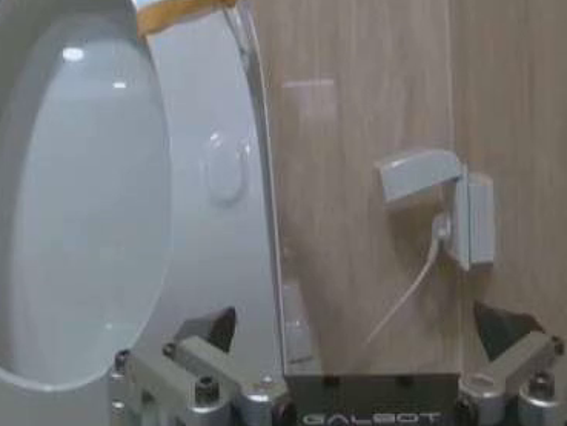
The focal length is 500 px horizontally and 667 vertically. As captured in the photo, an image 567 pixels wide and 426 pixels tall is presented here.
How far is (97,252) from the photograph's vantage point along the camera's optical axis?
0.52 metres

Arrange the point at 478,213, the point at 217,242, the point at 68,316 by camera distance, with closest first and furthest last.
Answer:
the point at 217,242
the point at 68,316
the point at 478,213

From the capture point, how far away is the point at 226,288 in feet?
1.33

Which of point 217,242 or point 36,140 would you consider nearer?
point 217,242

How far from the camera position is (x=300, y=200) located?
75.8 cm

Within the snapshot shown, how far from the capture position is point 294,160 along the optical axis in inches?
29.72

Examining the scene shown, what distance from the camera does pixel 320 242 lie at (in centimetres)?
76.1

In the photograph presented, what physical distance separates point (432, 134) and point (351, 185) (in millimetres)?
139

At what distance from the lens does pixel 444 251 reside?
0.73m

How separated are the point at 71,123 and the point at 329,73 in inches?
14.42

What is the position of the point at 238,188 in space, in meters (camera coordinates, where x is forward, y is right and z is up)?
(0.416, -0.035, 0.016)

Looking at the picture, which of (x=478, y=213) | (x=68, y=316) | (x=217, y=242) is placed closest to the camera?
(x=217, y=242)

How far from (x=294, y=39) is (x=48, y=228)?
39.4cm

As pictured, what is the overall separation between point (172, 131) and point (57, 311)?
189 millimetres

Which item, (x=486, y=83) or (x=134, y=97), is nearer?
(x=134, y=97)

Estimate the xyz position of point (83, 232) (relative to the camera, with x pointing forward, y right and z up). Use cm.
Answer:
(51.8, -19.5, -1.3)

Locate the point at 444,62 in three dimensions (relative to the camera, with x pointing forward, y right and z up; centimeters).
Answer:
(72.3, 24.6, 17.2)

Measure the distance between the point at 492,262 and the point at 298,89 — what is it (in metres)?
0.34

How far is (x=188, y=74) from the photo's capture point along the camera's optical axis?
1.475ft

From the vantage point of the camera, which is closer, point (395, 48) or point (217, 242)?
point (217, 242)

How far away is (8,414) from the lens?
1.448 feet

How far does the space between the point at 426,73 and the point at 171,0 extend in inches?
16.27

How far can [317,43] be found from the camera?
0.74 m
